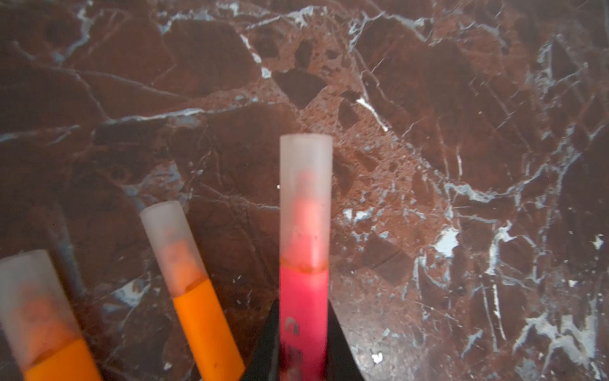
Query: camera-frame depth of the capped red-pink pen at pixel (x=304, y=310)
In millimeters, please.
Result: 56 millimeters
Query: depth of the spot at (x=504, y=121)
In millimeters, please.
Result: 169 millimeters
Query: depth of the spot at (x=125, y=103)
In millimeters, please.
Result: 102 millimeters
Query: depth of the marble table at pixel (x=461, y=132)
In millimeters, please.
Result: 156 millimeters
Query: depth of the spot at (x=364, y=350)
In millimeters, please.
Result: 113 millimeters
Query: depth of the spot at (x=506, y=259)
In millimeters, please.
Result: 148 millimeters
